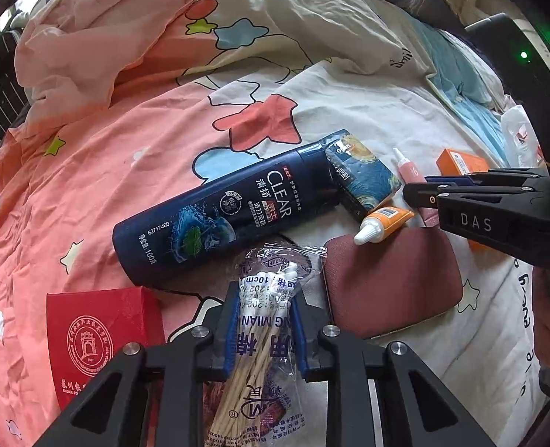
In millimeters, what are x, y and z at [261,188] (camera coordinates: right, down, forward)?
(-7, -18, 116)

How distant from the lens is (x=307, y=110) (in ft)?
0.62

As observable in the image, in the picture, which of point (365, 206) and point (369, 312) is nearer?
point (369, 312)

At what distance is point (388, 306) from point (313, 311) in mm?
50

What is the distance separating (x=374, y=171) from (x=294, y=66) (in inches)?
8.35

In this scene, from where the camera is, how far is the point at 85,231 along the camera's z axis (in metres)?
0.13

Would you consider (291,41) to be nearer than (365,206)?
No

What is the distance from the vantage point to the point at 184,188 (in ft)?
0.49

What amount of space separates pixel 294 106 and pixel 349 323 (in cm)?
17.9

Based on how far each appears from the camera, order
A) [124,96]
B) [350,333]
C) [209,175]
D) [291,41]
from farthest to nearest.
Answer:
1. [291,41]
2. [124,96]
3. [209,175]
4. [350,333]

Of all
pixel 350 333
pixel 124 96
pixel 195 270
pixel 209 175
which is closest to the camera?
pixel 350 333

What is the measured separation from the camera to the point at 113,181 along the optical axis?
0.15 m

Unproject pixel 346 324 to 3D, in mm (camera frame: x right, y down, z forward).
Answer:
(37, 51, 104)

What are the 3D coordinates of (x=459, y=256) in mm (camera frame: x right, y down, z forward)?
(150, 25, 138)

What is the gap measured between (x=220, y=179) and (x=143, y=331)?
0.277 ft

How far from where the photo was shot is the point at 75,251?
11.9cm

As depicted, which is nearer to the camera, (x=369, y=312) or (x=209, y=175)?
(x=369, y=312)

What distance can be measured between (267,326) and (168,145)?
151mm

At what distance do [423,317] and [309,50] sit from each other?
33.2 cm

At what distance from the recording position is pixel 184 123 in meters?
0.17

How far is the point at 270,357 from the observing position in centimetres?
8.4

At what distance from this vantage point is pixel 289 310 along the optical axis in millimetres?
95

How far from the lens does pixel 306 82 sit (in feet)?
0.68
